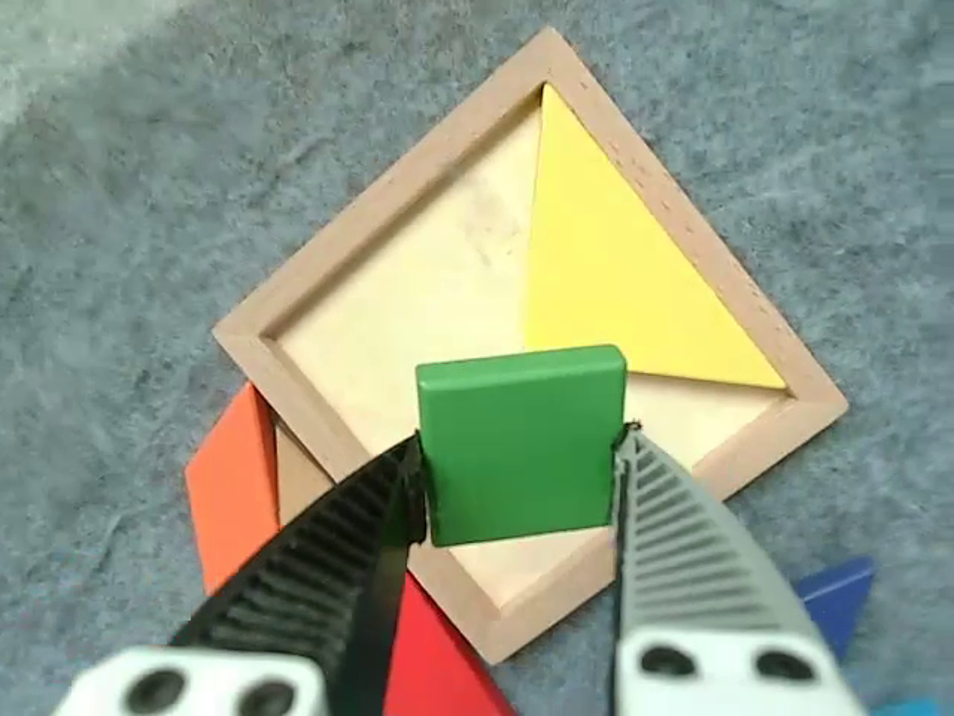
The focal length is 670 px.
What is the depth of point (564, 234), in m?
0.17
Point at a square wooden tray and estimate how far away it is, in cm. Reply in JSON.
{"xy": [409, 282], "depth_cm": 18.3}
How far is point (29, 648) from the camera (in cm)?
21.6
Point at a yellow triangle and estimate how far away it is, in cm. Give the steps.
Location: (611, 279)
Opposite edges: (527, 344), (666, 234)
Size in the image = √((666 - 527)² + (344 - 234)²) = 177 px
Physical size ≈ 4.4 cm
Depth = focal length · physical size / size in the image = 670 · 4.4 / 177 = 16.7 cm
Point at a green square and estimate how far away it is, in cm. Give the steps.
Location: (522, 428)
Opposite edges: (426, 455), (615, 435)
Size in the image = √((615 - 426)² + (455 - 435)²) = 190 px
Physical size ≈ 3.5 cm
Depth = focal length · physical size / size in the image = 670 · 3.5 / 190 = 12.3 cm
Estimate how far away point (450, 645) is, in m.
0.19
